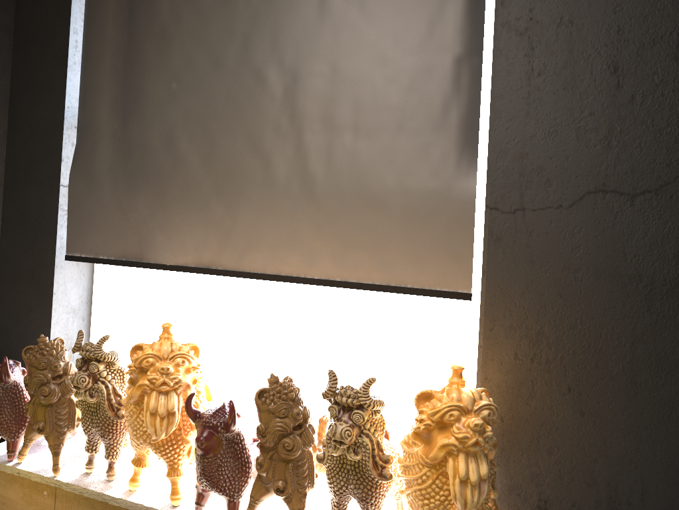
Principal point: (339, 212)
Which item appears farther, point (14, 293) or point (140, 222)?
point (14, 293)

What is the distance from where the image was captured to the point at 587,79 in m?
2.00

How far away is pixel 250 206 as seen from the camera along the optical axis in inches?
108

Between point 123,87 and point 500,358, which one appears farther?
point 123,87

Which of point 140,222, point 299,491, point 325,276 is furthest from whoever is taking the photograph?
point 140,222

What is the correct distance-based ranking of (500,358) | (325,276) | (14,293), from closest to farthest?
(500,358) < (325,276) < (14,293)

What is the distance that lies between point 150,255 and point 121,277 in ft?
4.87

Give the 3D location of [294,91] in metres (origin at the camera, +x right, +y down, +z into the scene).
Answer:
(-0.20, -0.55, 2.68)

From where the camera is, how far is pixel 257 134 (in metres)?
2.74

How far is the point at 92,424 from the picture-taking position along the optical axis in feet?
7.47

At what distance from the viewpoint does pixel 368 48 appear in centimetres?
255

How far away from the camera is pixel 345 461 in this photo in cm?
187

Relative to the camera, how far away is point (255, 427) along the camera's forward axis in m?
2.87

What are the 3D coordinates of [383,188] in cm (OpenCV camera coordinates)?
(19, -10, 248)

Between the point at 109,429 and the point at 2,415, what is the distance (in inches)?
19.9

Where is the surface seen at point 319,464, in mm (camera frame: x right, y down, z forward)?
(-73, 912, 2125)

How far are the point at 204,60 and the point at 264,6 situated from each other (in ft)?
1.29

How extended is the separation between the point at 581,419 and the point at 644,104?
1.06 m

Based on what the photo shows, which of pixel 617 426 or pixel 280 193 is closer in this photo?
pixel 617 426

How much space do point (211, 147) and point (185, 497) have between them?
1.51m

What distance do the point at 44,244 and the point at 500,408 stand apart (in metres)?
2.53

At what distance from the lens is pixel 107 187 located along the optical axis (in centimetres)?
306

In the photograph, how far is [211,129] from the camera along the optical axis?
9.30 ft
